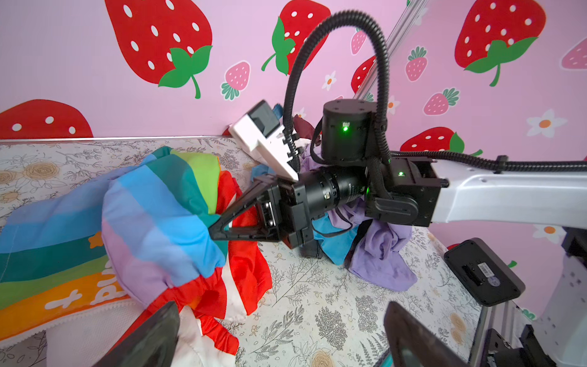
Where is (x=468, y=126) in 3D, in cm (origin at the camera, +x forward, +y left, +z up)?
(63.3, -50.5, 15.3)

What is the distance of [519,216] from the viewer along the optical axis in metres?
0.23

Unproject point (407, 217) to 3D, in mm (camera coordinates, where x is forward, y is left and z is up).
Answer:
(244, -130, -37)

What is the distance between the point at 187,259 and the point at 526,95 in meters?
0.81

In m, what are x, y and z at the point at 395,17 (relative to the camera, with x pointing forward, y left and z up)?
(0.688, -0.321, 0.485)

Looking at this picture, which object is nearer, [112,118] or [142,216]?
[142,216]

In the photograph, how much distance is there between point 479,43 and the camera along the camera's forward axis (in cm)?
58.7

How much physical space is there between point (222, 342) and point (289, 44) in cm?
59.6

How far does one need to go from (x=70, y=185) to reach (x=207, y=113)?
0.978 feet

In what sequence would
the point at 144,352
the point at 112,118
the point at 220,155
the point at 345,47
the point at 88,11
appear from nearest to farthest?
the point at 144,352
the point at 88,11
the point at 112,118
the point at 220,155
the point at 345,47

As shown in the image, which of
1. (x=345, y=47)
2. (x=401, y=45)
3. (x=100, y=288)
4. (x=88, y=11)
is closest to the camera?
(x=100, y=288)

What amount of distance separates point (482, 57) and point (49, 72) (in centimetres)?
93.6

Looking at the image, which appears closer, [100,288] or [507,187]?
[507,187]

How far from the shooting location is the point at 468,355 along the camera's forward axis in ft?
1.43

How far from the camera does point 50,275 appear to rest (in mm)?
228

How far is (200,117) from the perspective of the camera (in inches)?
20.49

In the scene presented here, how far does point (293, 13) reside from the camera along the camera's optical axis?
494mm

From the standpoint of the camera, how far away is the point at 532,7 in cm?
51.6

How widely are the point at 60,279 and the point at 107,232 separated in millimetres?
86

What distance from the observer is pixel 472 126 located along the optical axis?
0.63 metres

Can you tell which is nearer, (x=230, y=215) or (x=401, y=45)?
(x=230, y=215)

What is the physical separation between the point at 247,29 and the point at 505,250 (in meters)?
0.88

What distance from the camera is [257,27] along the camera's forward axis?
0.47 metres
